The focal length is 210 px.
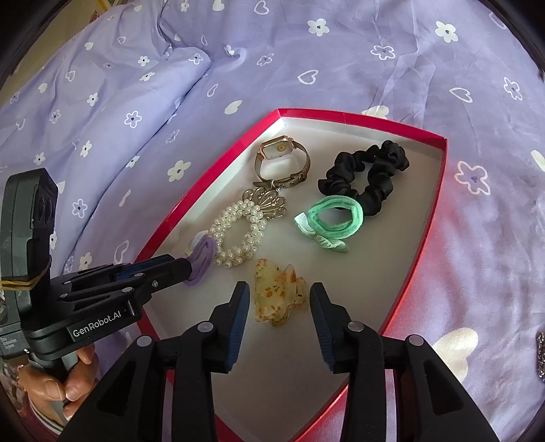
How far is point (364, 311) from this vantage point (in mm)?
119

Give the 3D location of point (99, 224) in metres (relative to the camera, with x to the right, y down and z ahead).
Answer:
(-0.361, -0.019, 0.318)

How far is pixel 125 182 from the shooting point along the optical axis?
357 mm

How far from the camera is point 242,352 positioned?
132 millimetres

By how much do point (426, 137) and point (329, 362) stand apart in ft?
0.67

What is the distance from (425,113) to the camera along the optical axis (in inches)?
6.92

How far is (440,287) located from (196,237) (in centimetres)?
19.5

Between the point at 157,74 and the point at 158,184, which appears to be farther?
the point at 157,74

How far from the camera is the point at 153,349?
0.06m

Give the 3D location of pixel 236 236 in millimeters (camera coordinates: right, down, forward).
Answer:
(-35, 2, 185)

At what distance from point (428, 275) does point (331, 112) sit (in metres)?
0.19

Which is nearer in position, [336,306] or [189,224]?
[336,306]

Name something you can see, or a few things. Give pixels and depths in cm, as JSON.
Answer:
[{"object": "silver filigree brooch", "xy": [267, 201], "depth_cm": 19.2}]

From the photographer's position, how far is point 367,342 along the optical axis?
67 mm

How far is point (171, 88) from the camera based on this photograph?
39.3 centimetres

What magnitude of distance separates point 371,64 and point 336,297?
34.1 cm

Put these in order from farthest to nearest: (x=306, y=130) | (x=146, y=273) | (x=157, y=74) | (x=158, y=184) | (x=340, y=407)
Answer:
(x=157, y=74)
(x=158, y=184)
(x=306, y=130)
(x=146, y=273)
(x=340, y=407)

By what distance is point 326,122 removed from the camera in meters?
0.21
